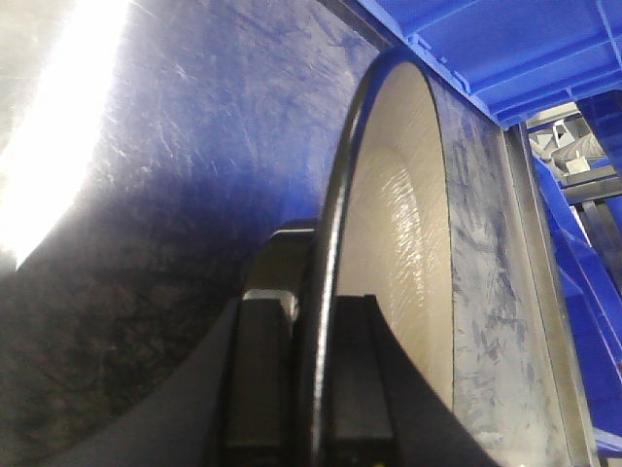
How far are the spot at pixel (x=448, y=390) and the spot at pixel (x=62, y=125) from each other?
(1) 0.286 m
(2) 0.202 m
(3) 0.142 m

2

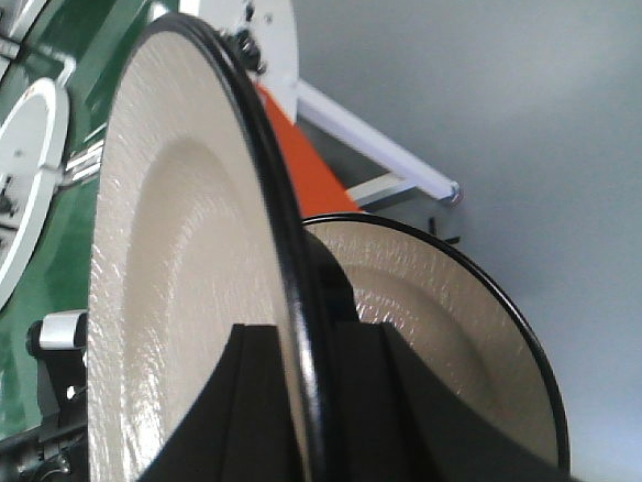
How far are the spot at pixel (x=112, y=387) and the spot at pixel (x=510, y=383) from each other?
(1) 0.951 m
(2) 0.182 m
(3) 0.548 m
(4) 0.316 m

2

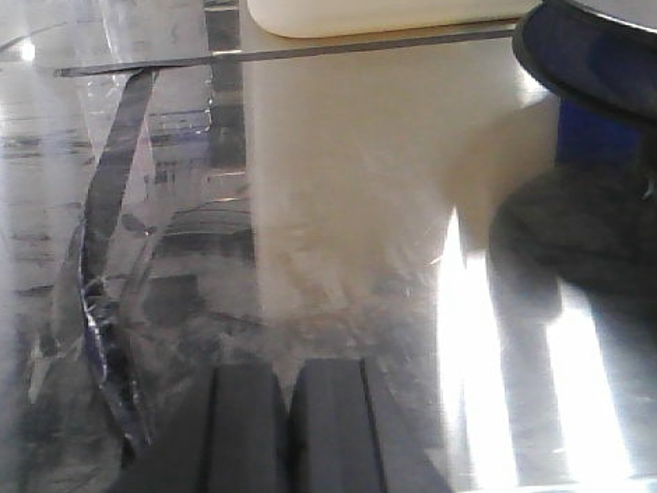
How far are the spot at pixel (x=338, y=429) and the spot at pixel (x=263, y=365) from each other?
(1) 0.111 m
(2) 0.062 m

1

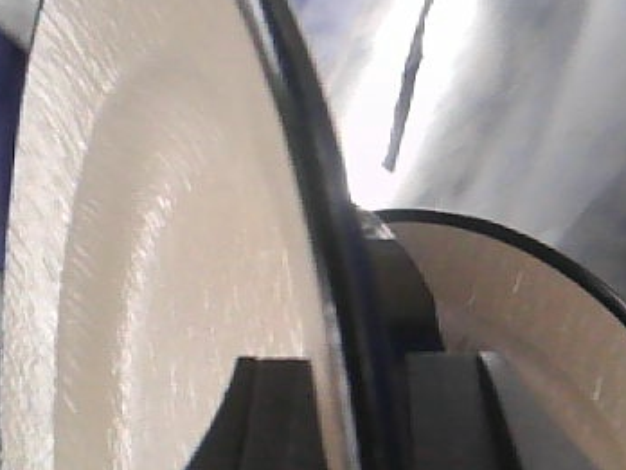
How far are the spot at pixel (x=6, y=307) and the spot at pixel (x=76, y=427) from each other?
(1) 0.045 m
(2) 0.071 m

1

